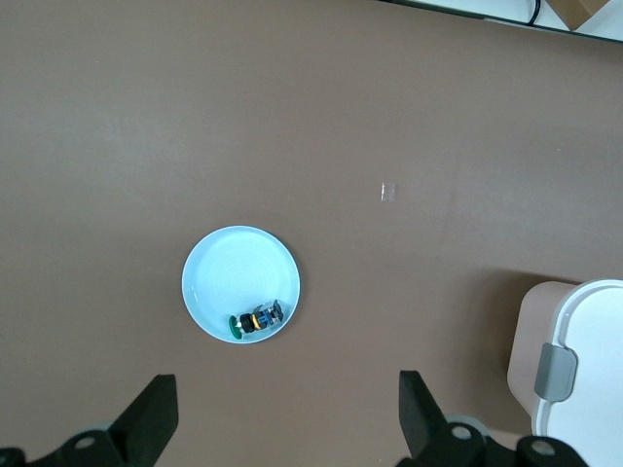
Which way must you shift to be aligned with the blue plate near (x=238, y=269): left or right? left
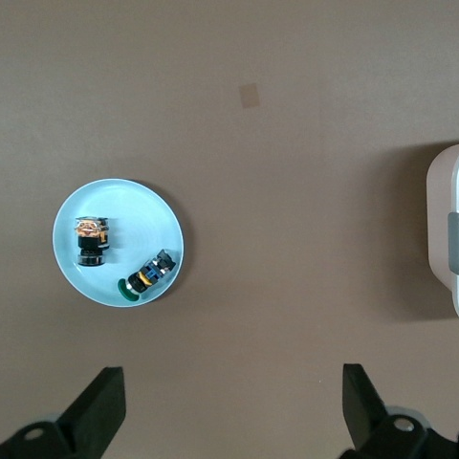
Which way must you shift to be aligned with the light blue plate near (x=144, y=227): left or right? left
